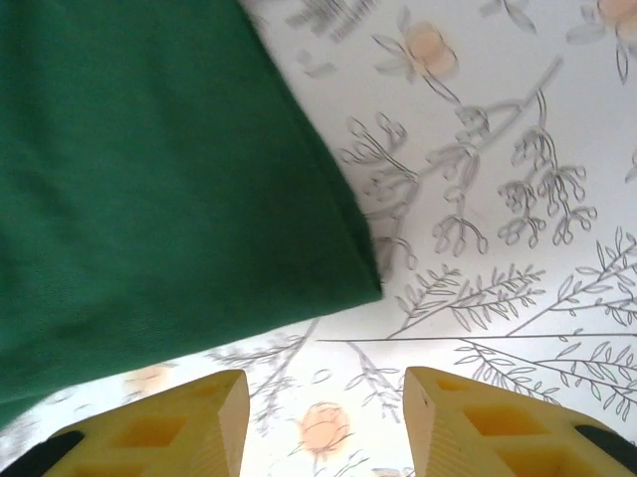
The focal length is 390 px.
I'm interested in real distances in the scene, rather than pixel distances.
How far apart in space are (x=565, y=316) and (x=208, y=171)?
0.419 ft

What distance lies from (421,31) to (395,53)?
0.033 feet

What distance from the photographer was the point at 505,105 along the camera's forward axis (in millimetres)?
120

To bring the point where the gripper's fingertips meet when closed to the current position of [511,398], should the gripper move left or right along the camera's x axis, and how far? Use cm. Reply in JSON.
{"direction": "right", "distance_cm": 3.4}

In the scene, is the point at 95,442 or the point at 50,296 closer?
the point at 95,442

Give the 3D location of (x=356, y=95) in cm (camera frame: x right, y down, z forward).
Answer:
(1.1, -4.5, 12.2)

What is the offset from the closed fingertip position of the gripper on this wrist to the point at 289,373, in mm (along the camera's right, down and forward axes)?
(-13, 12, 44)

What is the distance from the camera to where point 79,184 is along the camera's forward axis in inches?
4.94

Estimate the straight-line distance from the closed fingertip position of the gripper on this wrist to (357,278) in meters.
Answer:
0.043

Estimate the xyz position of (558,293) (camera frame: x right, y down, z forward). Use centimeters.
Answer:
(7.9, 1.8, 12.8)

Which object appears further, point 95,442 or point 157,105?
point 157,105

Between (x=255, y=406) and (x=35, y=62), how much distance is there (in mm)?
136

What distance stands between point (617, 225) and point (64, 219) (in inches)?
7.09

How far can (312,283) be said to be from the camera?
5.09 inches

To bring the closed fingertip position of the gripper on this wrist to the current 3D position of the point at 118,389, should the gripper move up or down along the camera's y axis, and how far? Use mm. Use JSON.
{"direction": "down", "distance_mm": 20}

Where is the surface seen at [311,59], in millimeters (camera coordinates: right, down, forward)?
(-3, -56, 122)

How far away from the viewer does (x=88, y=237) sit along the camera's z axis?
0.127m

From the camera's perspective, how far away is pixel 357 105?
12.3 cm

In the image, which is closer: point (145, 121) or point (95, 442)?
point (95, 442)

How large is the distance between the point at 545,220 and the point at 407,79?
0.208 ft

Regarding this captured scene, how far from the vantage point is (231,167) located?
4.94 inches

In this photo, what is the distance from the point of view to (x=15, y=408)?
0.141 meters

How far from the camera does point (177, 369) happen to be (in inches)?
5.48

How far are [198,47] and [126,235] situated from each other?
0.064m

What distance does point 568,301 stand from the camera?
5.04 inches
